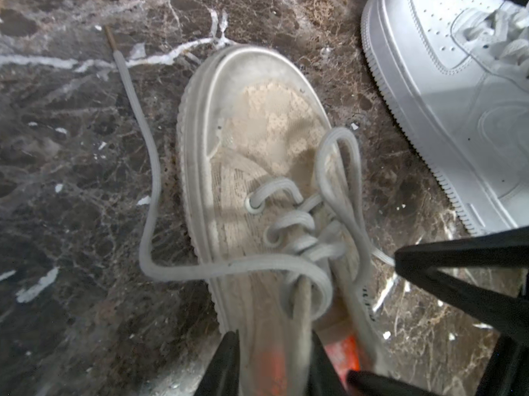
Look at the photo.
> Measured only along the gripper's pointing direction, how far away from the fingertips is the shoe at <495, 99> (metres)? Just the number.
0.151
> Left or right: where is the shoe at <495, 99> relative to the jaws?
right
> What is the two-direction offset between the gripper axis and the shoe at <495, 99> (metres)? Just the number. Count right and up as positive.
(0.181, 0.059)
